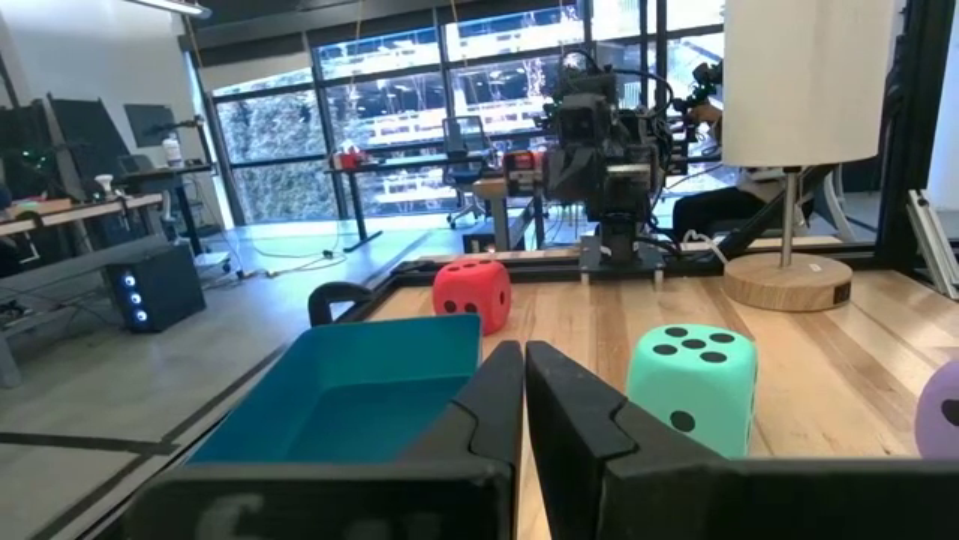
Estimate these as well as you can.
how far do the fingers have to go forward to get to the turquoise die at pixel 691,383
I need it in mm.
188 millimeters.
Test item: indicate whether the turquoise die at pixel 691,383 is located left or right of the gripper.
Right.
